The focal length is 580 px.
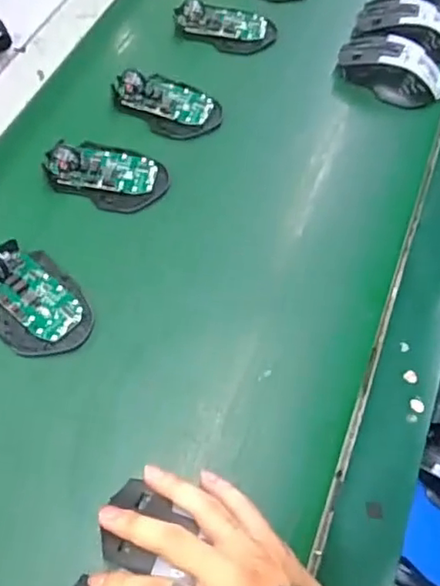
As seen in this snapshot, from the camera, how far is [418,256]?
521mm

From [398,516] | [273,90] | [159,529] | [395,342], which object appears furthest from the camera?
[273,90]

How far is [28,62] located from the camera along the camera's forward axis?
62.5 cm

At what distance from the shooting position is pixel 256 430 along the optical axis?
595mm

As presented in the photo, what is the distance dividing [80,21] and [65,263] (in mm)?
326

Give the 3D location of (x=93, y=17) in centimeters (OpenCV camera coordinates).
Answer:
(-14.8, -31.9, 67.5)

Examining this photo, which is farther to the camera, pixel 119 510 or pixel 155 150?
pixel 155 150

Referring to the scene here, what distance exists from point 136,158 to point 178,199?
0.193ft

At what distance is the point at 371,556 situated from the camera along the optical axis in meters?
0.391

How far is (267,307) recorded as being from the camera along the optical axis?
595 mm

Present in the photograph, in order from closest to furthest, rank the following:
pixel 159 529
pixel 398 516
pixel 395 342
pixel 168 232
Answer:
pixel 159 529 < pixel 398 516 < pixel 395 342 < pixel 168 232

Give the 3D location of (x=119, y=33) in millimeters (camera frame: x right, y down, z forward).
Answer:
(-114, -291, 657)

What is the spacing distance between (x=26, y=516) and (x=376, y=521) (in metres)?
0.303

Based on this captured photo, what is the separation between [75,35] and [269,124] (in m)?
0.248

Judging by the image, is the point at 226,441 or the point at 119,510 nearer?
the point at 119,510

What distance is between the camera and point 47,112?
57.9cm

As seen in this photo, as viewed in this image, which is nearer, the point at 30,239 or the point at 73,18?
the point at 30,239

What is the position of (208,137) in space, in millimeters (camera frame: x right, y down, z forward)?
(-13, -155, 587)

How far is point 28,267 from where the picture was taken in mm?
477

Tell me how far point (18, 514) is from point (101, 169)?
1.059 feet

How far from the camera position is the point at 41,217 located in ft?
1.699

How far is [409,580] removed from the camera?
554 mm

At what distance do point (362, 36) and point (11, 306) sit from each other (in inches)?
18.77
